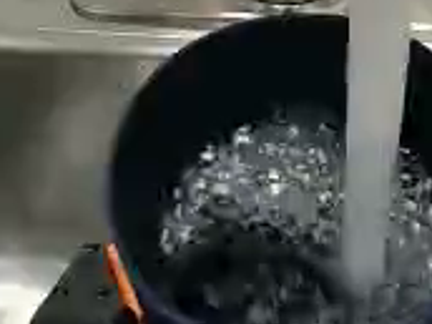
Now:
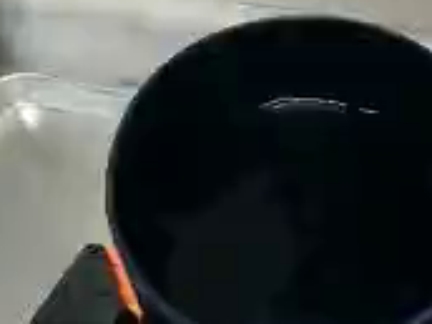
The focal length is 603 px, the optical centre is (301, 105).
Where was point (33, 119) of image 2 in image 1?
out of view
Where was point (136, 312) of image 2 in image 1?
on the gripper
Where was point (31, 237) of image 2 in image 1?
out of view
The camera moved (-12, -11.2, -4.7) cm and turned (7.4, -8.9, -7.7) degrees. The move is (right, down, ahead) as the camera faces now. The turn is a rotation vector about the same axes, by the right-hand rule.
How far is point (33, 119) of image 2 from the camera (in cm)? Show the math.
In image 1: out of view, so can't triangulate
Depth ≈ 53.4 cm
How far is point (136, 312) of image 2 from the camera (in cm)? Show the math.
In image 1: it moves with the camera, so can't triangulate
Depth ≈ 12.5 cm
